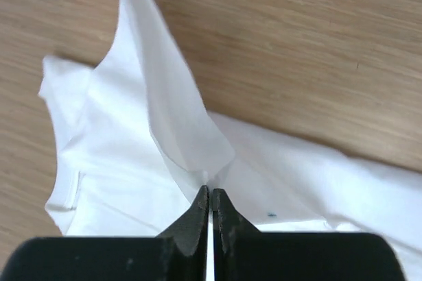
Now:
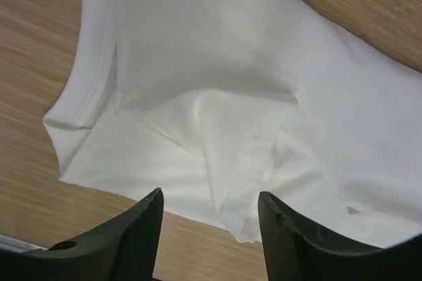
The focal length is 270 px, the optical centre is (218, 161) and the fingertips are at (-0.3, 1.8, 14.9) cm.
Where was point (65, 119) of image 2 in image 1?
[60, 203]
